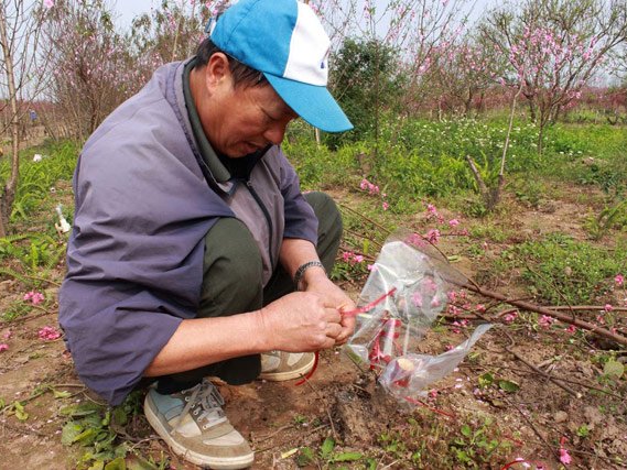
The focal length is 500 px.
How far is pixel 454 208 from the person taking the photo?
4019 mm

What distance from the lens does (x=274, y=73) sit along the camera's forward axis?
1.13 metres

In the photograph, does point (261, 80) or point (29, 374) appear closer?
point (261, 80)

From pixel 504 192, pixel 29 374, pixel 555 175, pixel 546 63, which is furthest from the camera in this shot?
pixel 546 63

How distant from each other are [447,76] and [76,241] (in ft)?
40.3

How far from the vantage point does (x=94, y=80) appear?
7028 mm

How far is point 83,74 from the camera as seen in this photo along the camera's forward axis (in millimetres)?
6922

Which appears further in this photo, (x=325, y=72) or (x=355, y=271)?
(x=355, y=271)

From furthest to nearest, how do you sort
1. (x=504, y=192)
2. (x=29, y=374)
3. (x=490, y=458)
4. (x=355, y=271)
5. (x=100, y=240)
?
1. (x=504, y=192)
2. (x=355, y=271)
3. (x=29, y=374)
4. (x=490, y=458)
5. (x=100, y=240)

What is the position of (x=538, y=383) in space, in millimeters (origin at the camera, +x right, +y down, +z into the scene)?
(788, 522, 1772)

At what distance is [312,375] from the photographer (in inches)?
73.1

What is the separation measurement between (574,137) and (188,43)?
6.37 m

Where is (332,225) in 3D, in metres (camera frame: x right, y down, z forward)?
(0.07, -0.04, 1.92)

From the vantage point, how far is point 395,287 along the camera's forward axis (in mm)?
1481

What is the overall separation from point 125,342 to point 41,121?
471 inches

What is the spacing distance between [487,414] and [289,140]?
229 inches

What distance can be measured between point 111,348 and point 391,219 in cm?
284

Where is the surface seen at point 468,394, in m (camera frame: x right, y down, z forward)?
(0.53, 0.55, 1.73)

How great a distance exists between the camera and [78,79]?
702cm

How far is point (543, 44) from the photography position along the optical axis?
783 cm

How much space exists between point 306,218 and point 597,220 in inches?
101

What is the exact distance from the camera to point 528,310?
215 cm

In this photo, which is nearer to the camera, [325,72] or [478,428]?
[325,72]
